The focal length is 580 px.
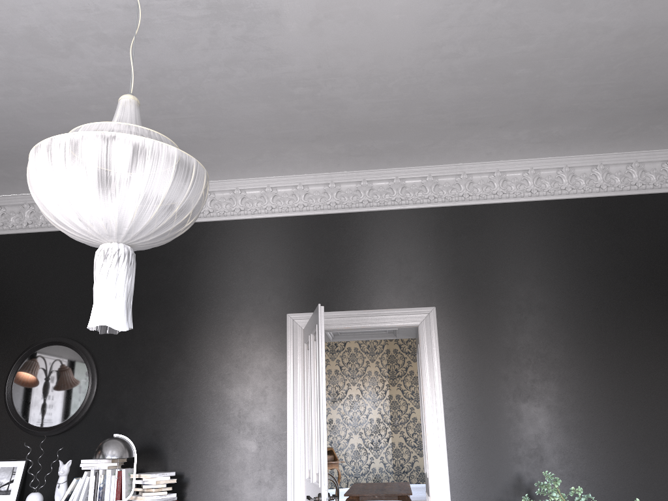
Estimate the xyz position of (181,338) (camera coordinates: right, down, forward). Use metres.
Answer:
(-1.45, 0.73, 5.52)

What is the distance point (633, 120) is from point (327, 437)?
9.87 meters

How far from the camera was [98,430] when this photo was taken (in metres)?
5.35

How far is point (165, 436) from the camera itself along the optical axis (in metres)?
5.27

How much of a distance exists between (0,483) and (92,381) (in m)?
1.18

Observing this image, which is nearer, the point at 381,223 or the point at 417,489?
the point at 381,223

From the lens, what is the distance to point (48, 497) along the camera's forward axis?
5226 millimetres

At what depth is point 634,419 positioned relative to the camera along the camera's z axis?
16.1ft

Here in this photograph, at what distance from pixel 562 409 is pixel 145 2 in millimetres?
4457

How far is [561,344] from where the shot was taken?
5144 millimetres

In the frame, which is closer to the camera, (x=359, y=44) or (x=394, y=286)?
(x=359, y=44)

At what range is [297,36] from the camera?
148 inches

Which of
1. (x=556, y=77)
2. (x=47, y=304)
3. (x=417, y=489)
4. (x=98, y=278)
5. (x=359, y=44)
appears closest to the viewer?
(x=98, y=278)

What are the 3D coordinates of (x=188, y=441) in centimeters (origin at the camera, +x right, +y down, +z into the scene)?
(-132, 162, 524)

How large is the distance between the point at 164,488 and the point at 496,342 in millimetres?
3137

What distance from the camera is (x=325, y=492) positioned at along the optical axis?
13.2 ft

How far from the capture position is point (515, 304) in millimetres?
5289

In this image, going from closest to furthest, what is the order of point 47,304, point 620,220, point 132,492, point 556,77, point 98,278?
1. point 98,278
2. point 556,77
3. point 132,492
4. point 620,220
5. point 47,304

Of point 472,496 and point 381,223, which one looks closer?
point 472,496

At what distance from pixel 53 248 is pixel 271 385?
2709 millimetres

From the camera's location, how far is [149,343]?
5.54 m

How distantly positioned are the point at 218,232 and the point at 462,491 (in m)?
3.30

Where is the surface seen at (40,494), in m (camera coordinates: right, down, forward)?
(-2.50, 1.99, 4.94)
